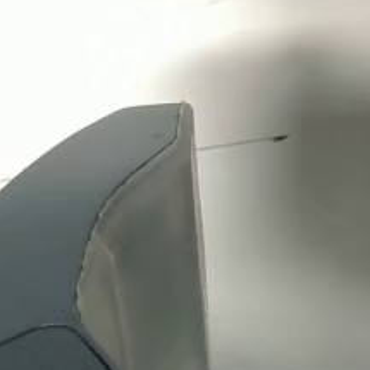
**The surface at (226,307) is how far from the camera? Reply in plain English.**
In this image, the depth of the surface at (226,307) is roughly 276 millimeters.

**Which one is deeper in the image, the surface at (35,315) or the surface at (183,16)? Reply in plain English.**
In this photo, of the surface at (183,16) and the surface at (35,315), the more distant one is the surface at (183,16).

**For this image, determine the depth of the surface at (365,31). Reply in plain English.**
The range from the camera to the surface at (365,31) is 206 millimeters.

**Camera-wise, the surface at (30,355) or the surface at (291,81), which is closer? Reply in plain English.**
Of the surface at (30,355) and the surface at (291,81), the camera is closer to the surface at (30,355).

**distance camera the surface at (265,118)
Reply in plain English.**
The surface at (265,118) is at a depth of 227 millimeters.

